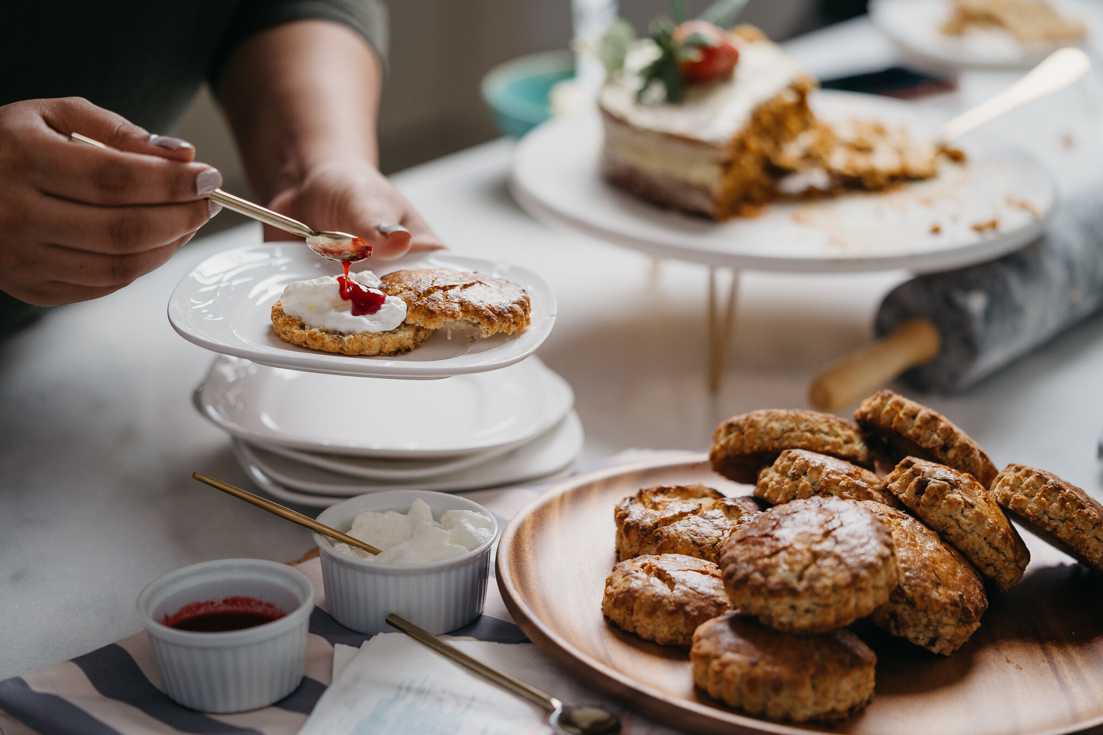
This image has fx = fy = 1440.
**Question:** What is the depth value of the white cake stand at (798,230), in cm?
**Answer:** About 82.1 cm from the camera.

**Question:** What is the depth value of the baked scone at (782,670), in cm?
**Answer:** About 51.0 cm from the camera.

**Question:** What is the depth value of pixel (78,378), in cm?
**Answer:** About 78.4 cm from the camera.

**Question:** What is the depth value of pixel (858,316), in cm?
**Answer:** About 92.6 cm from the camera.

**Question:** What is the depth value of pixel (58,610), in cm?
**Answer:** About 61.1 cm from the camera.

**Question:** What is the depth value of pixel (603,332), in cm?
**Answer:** About 88.8 cm from the camera.

